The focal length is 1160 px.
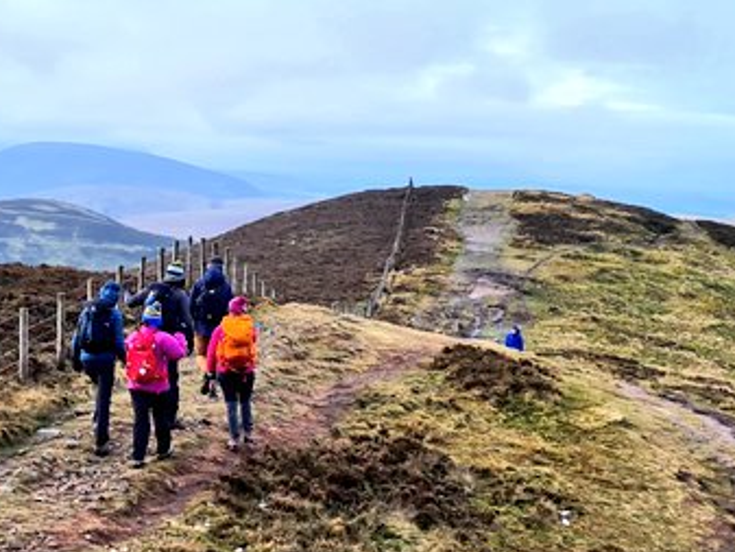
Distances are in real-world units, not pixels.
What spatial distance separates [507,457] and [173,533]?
15.3 m

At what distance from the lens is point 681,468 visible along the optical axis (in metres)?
38.1

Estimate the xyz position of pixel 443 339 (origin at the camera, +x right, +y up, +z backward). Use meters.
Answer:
(3.33, -2.92, -51.98)

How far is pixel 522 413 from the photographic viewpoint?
39.2m

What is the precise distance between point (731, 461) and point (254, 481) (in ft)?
74.6

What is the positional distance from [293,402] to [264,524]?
448 inches

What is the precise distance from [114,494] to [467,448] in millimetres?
14152

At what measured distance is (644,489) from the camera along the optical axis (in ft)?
113

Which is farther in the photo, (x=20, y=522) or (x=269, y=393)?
(x=269, y=393)

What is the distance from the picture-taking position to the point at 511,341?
5163 cm

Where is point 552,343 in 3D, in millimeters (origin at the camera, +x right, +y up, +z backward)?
(10090, -3872, -64561)

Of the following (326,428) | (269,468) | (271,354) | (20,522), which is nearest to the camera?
(20,522)

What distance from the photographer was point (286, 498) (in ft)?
79.1

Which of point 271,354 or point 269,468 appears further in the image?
point 271,354

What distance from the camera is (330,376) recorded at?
128ft

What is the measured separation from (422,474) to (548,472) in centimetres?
533

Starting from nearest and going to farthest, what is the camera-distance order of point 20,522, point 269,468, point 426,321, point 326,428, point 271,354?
point 20,522, point 269,468, point 326,428, point 271,354, point 426,321

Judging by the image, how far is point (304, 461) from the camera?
2689 cm

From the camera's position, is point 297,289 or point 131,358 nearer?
point 131,358

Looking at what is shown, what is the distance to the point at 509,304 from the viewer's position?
2982 inches

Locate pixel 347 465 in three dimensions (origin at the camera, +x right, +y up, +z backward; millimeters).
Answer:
(-492, -4618, -27703)

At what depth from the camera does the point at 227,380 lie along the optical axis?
24942mm

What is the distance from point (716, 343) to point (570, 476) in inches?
1610
